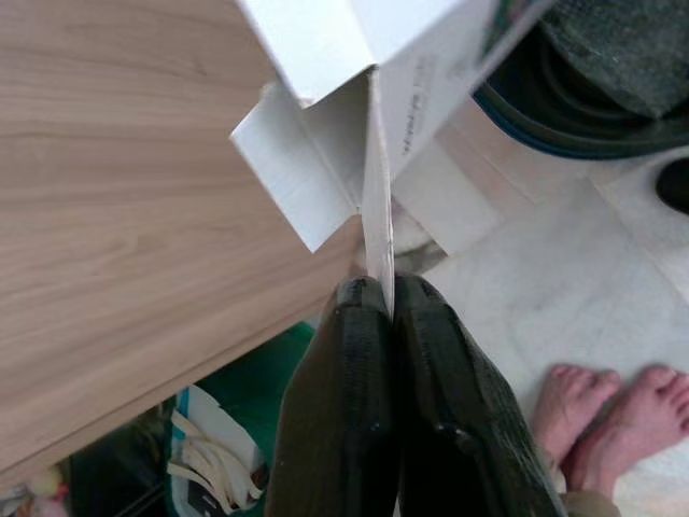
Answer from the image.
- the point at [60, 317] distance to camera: 31.5 cm.
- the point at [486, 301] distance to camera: 71.5 cm.
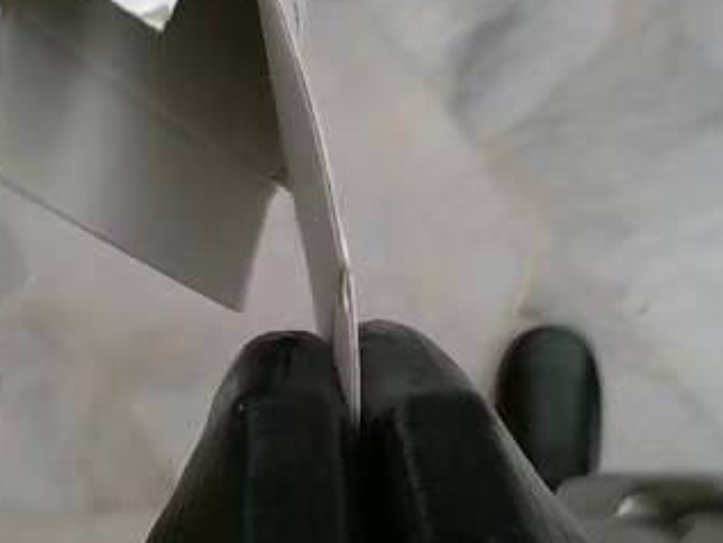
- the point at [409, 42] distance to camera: 68.7 cm.
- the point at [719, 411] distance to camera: 65.4 cm.
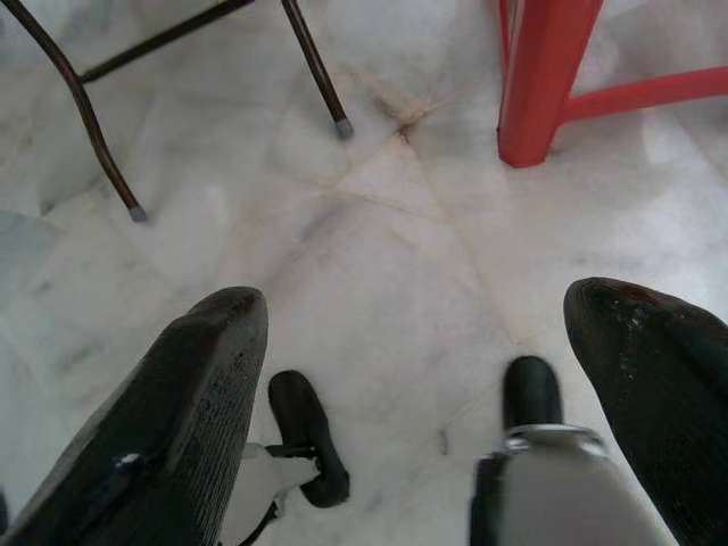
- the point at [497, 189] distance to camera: 63.9 cm.
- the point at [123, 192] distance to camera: 77.4 cm.
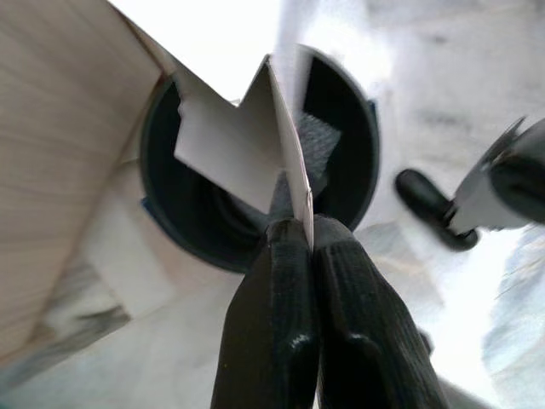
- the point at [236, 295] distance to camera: 7.0 cm.
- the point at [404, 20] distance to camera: 69.2 cm.
